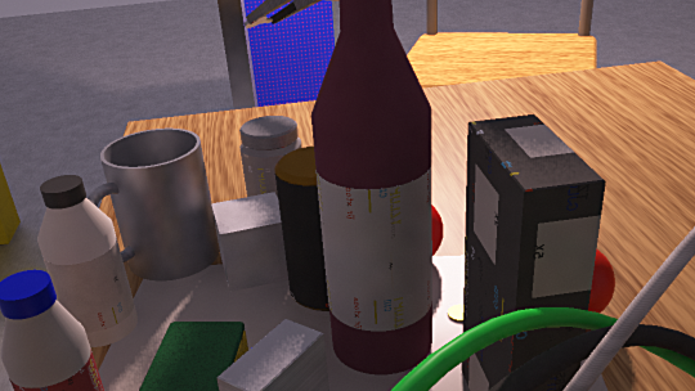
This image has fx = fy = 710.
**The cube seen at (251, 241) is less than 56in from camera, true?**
Yes

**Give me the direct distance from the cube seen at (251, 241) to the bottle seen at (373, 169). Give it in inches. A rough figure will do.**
8in

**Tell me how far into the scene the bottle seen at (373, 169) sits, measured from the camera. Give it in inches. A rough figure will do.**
17in

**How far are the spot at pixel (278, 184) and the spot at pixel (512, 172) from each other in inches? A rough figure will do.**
9in

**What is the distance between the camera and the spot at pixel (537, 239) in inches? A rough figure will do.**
14in

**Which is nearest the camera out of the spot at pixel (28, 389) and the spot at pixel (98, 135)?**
The spot at pixel (28, 389)

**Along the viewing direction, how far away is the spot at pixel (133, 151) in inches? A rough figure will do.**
26in

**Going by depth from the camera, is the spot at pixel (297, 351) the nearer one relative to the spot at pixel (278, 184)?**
Yes

